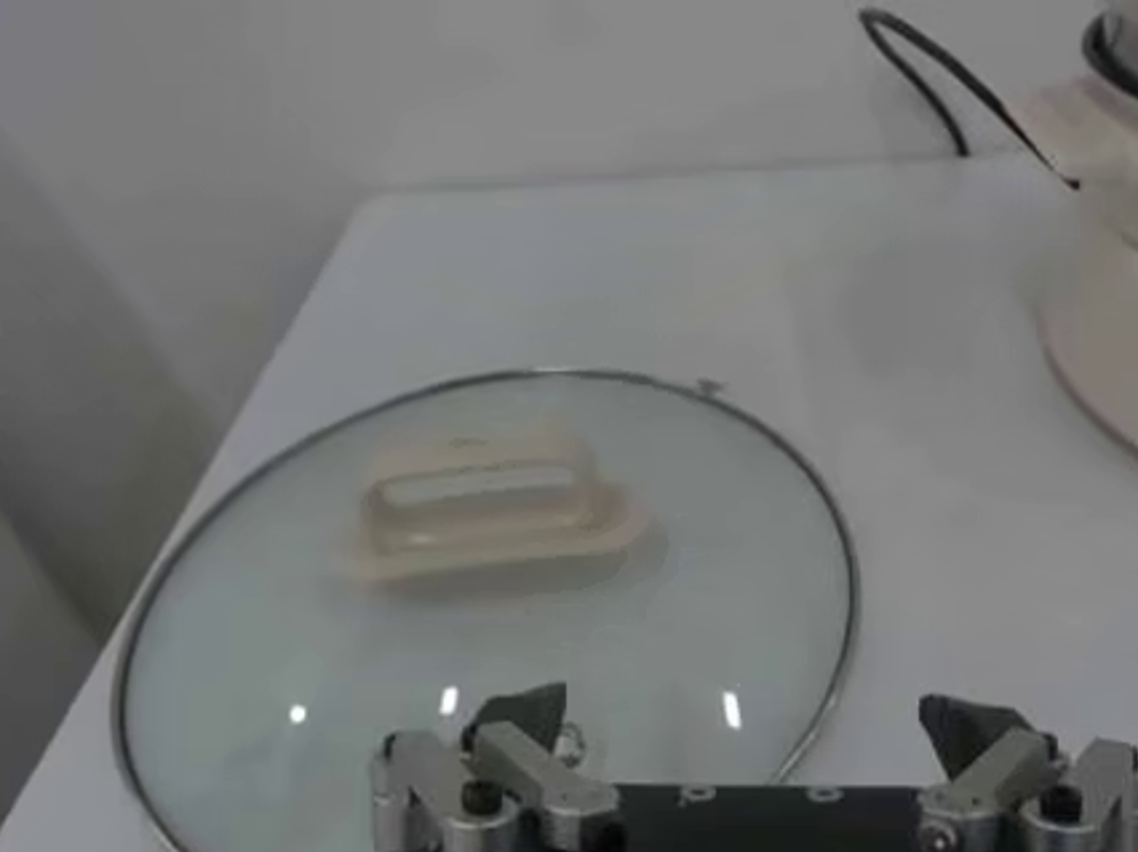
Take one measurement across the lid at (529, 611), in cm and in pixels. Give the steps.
True size ~ 27.6 cm
Edges: (127, 773), (826, 492)
Size in pixels = sqrt((826 - 127)**2 + (773 - 492)**2) = 753 px
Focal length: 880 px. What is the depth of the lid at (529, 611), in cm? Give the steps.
Depth = focal length * true size / size in pixels = 880 * 27.6 / 753 = 32.3 cm
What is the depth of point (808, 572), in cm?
34.5
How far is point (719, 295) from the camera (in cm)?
52.1
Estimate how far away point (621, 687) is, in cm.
30.9
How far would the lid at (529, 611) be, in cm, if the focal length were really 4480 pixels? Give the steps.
Depth = focal length * true size / size in pixels = 4480 * 27.6 / 753 = 164.2 cm
